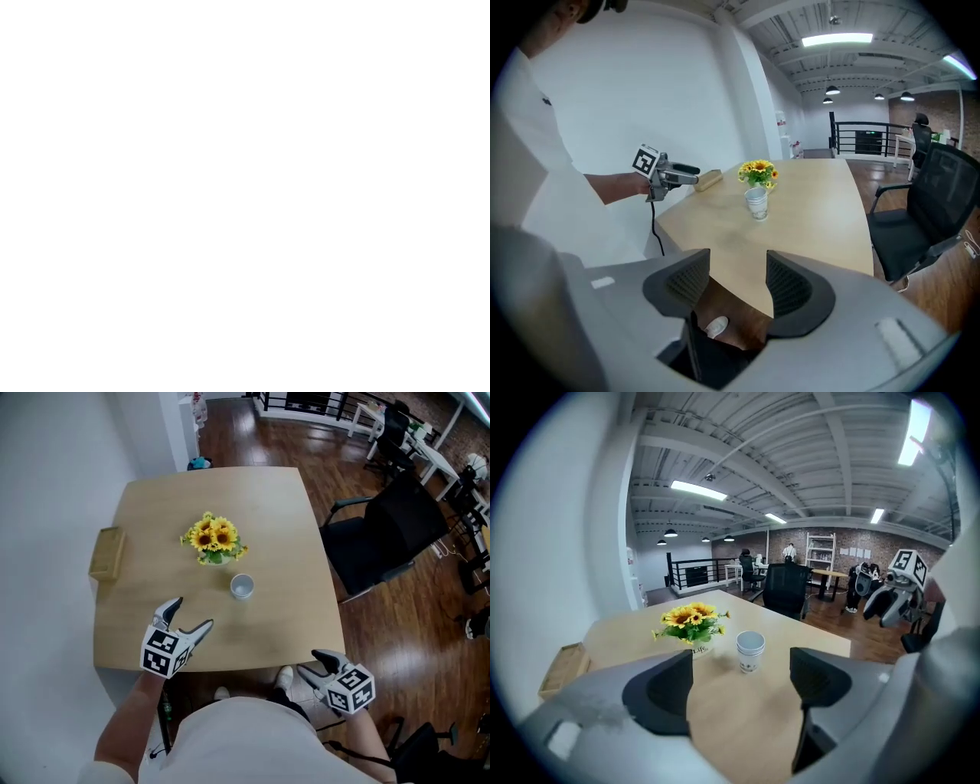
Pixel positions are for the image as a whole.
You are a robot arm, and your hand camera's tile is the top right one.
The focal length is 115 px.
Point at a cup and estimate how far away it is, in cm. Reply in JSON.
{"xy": [757, 203], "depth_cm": 37.1}
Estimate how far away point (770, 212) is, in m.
0.435
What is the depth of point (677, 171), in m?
0.290
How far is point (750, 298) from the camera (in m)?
0.205
